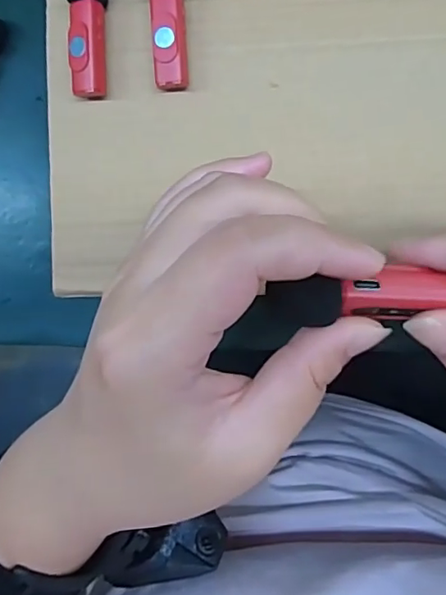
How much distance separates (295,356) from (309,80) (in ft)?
0.504

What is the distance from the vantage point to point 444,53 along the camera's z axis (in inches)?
9.50

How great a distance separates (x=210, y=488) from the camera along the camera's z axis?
0.539ft

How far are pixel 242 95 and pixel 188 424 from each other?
0.554ft

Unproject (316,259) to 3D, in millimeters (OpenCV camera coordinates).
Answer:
(25, -10, 139)

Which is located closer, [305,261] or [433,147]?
[305,261]

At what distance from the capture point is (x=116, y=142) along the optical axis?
26.7 cm

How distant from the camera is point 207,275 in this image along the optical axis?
135mm

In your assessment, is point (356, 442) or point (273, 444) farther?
point (356, 442)

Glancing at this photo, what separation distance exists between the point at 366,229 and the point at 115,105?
141 millimetres

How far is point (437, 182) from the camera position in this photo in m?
0.252

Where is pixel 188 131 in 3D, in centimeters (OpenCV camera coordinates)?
(-1.7, -8.4, 26.0)

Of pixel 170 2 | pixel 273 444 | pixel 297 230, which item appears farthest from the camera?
pixel 170 2

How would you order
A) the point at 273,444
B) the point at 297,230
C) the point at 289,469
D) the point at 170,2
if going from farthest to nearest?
the point at 289,469, the point at 170,2, the point at 273,444, the point at 297,230

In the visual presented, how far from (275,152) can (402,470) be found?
0.737 feet

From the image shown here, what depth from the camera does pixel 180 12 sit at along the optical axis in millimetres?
242

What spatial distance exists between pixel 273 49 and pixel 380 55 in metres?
0.053

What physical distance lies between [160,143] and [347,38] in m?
0.107

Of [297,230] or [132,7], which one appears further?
[132,7]

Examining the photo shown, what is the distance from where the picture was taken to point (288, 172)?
0.839 feet

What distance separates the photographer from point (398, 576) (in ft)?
0.820

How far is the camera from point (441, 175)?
251mm

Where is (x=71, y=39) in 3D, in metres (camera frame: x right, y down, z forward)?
(-0.073, -0.125, 0.245)
